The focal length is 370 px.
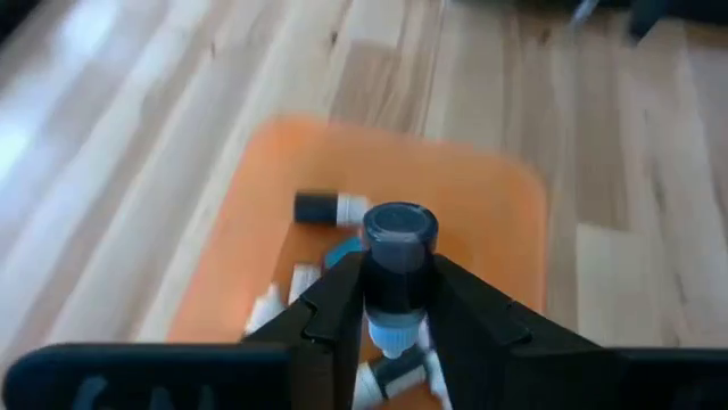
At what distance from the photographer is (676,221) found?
223mm

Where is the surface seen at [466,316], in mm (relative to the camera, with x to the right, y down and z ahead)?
(21, 22, 75)

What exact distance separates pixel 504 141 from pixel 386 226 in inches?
7.22

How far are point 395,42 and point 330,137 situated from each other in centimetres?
9.9

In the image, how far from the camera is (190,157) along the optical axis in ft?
0.758

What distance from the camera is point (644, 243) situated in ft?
0.709

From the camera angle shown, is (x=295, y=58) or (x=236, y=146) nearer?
(x=236, y=146)

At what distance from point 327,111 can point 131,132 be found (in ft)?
0.419

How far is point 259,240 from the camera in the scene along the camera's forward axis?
209 mm

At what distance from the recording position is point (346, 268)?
9.2cm

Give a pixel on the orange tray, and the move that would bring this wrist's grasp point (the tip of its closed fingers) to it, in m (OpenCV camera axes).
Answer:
(501, 229), offset (0.069, -0.007, 0.107)

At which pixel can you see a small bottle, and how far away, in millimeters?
[397, 253], 86 millimeters

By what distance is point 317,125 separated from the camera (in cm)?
24.4

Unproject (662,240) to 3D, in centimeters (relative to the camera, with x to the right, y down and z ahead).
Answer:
(17.7, 1.9, 21.7)

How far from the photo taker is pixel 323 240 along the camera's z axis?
0.210m

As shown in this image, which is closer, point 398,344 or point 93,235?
point 398,344

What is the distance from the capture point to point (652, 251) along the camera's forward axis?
214 millimetres

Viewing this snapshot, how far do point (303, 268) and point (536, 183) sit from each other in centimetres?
15.3

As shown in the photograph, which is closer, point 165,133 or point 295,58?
point 165,133
